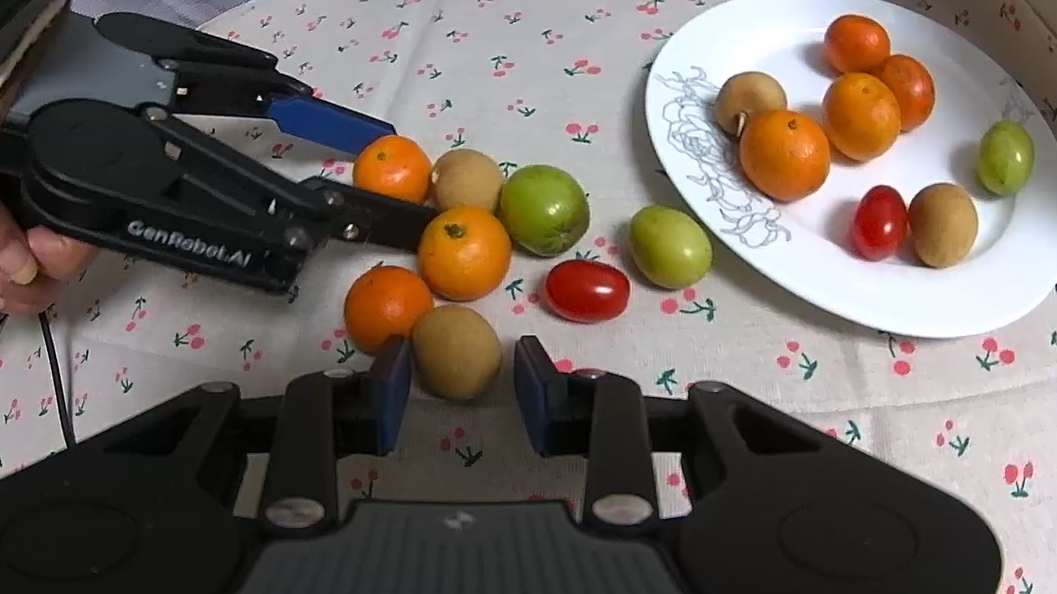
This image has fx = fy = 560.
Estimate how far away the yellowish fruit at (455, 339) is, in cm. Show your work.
Real size ≈ 2.8 cm
Edge pixels: (449, 305), (466, 400)
Apparent size = √((466 - 449)² + (400 - 305)²) = 97 px
Depth = focal length × real size / apparent size = 560 × 2.8 / 97 = 16.2 cm
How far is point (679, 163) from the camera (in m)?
0.188
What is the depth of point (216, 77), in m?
0.197
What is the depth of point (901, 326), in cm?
12.5
